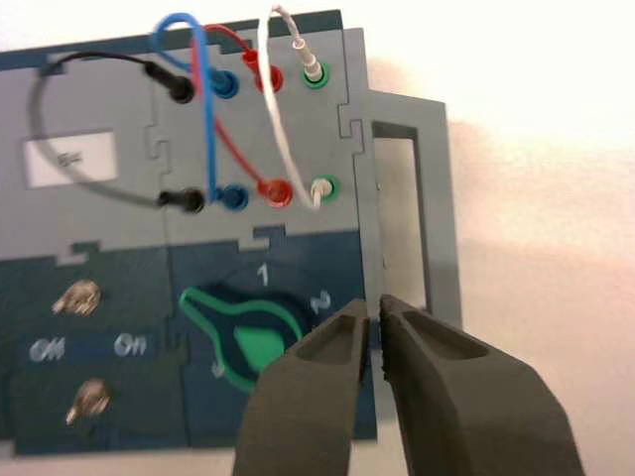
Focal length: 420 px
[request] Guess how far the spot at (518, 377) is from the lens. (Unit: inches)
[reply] 3.0 inches.
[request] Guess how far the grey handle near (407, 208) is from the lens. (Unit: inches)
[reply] 11.5 inches.
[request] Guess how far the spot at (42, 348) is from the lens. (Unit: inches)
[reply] 9.4 inches.
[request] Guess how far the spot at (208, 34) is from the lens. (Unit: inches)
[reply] 8.7 inches.
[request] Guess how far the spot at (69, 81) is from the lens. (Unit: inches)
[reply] 9.1 inches.
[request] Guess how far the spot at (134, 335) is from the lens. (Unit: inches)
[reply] 9.1 inches.
